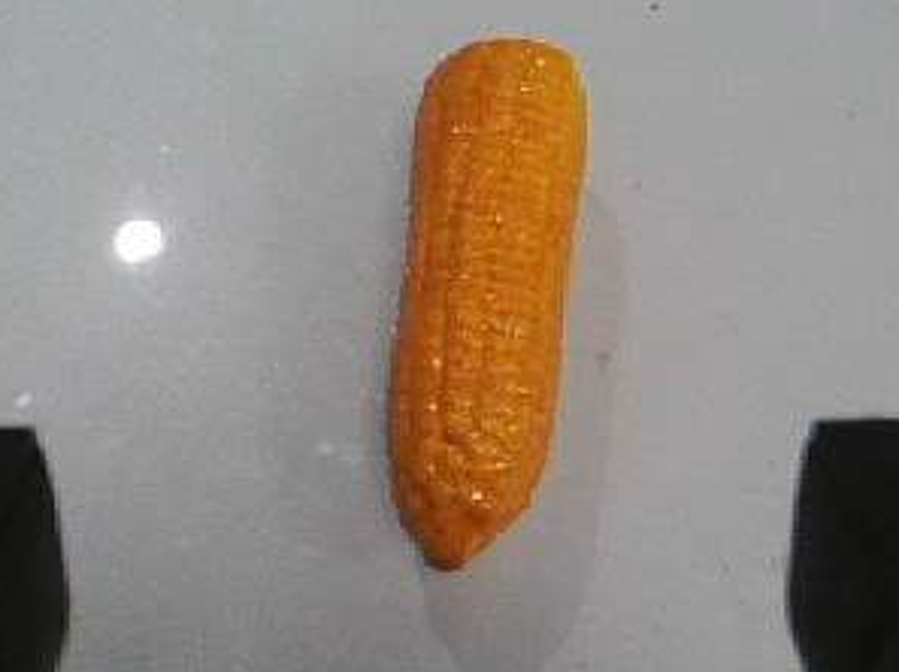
<question>Measure the width of the corn from the image. Report lengths in centimeters. Answer in JSON.</question>
<answer>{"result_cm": 3.6}</answer>
<question>Looking at this picture, how long is the corn? Report lengths in centimeters. Answer in JSON.</question>
<answer>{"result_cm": 12.8}</answer>
